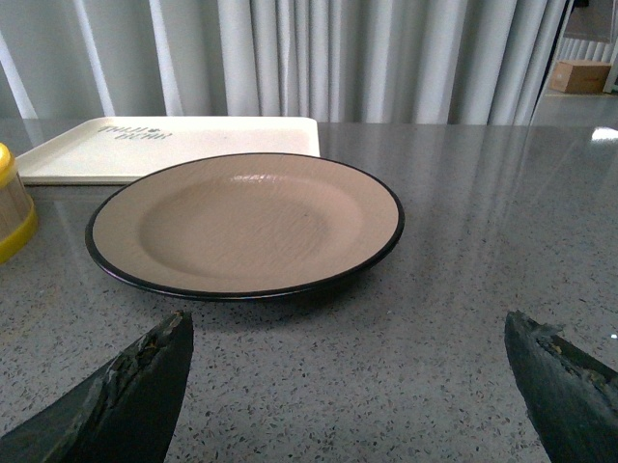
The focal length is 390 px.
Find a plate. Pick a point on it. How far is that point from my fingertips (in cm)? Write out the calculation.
Where the fingertips would meet: pixel (339, 322), depth ≈ 10.0 cm
Plate: pixel (254, 226), depth ≈ 31.8 cm
Ahead = object depth − fingertip depth = 31.8 − 10.0 = 21.8 cm
Right of the fingertips ≈ -5.3 cm
Down from the fingertips ≈ -3.1 cm
Straight-line distance = √(ahead² + right² + down²) = √(21.8² + (-5.3)² + (-3.1)²) = 22.6 cm
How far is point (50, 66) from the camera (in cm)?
68.3
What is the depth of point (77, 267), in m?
0.30
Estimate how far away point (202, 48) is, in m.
0.66
